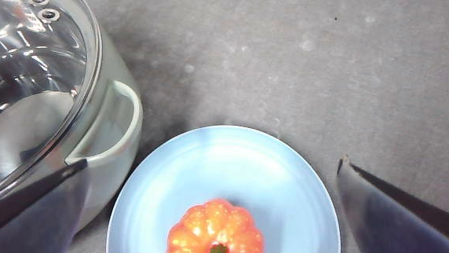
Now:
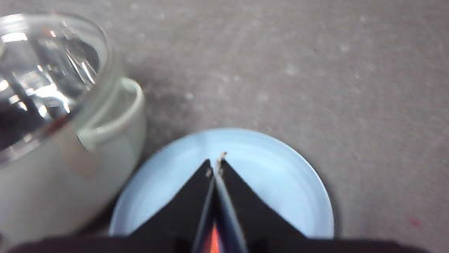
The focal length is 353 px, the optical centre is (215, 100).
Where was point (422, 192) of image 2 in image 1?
hidden
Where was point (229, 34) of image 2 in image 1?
out of view
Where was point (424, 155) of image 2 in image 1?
[440, 169]
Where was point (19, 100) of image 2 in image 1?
out of view
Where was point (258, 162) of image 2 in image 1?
[264, 163]
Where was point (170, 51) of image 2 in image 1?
[168, 2]
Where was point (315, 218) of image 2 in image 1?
[320, 236]
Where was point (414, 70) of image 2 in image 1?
[444, 59]
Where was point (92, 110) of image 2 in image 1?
[82, 131]
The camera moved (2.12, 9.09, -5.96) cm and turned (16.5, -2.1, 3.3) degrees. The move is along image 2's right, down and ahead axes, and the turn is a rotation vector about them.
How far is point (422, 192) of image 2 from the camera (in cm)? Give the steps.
Match in image 1: hidden, so can't triangulate
Estimated depth ≈ 33.4 cm
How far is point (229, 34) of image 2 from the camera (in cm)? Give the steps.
Match in image 1: out of view, so can't triangulate
Estimated depth ≈ 57.6 cm
